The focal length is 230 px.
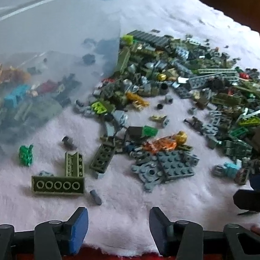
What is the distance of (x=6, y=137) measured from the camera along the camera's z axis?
0.204 metres

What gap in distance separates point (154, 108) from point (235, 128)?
0.351ft

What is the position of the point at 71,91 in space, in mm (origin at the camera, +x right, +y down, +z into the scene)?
(-70, -48, 268)

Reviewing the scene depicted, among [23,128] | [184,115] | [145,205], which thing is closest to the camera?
[145,205]

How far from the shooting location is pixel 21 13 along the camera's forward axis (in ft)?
0.465

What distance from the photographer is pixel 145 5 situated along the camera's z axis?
69.8 centimetres

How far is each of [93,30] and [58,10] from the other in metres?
0.073

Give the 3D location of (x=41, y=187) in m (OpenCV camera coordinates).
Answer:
(-0.079, 0.050, 0.188)

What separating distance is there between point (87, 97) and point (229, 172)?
0.194m

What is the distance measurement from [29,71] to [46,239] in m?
0.160

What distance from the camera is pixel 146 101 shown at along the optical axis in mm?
297

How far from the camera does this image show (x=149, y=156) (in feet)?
0.756

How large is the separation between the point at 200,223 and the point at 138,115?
0.145m

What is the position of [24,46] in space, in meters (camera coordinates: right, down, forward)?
(-0.087, -0.073, 0.168)

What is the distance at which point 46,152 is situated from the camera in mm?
228

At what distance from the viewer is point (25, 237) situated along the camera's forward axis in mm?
84

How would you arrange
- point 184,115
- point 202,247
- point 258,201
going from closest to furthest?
1. point 202,247
2. point 258,201
3. point 184,115

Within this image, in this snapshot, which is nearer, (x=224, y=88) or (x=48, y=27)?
(x=48, y=27)

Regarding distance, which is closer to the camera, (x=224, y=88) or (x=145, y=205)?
(x=145, y=205)

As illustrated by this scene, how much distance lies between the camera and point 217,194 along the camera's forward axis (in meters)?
0.210

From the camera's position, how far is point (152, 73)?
0.331m

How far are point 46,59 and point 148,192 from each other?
0.524ft
